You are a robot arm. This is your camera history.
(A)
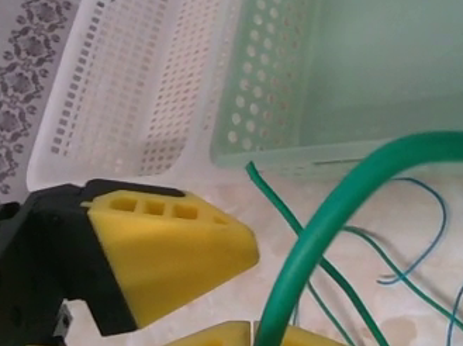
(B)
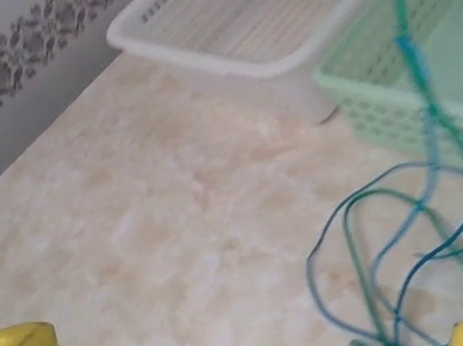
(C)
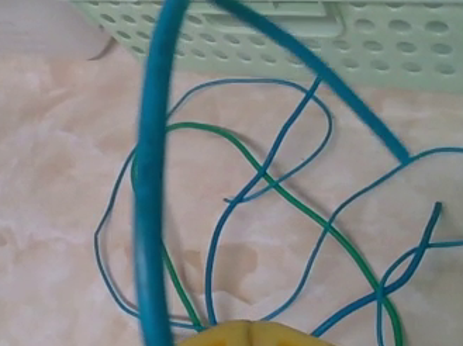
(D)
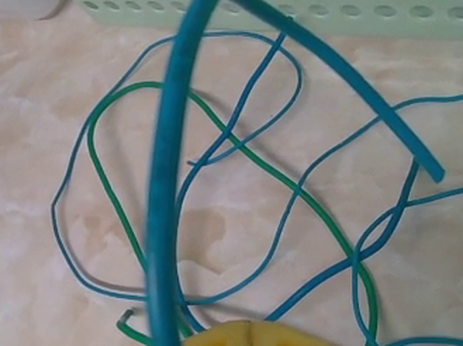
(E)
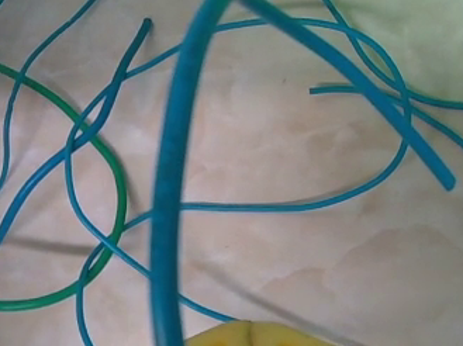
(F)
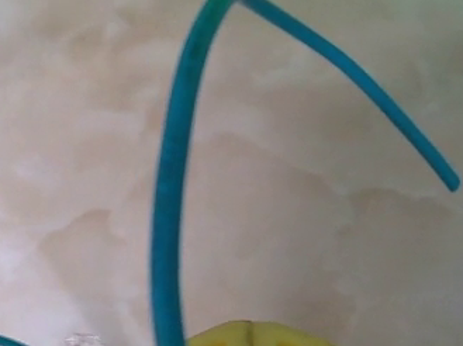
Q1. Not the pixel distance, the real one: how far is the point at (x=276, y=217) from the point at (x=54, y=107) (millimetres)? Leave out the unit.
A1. 56

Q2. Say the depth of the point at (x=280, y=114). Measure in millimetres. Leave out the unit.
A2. 112

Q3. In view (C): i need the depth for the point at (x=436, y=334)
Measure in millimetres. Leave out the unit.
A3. 212

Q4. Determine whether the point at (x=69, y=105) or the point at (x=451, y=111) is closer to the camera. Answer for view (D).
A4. point at (x=451, y=111)

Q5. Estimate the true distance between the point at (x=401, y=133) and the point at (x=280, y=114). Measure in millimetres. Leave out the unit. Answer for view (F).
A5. 24

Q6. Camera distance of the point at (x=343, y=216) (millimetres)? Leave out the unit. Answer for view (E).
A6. 161

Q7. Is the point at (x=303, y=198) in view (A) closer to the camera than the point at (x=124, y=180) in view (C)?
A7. No

